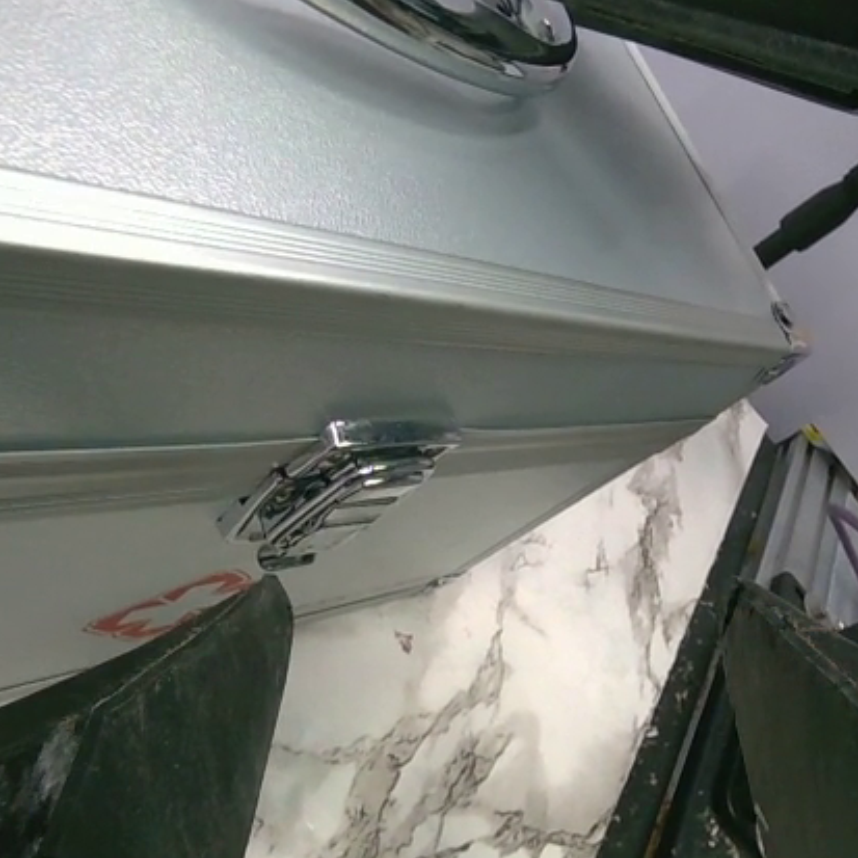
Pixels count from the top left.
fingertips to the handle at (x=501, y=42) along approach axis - 2.6 in
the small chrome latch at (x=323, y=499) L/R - left
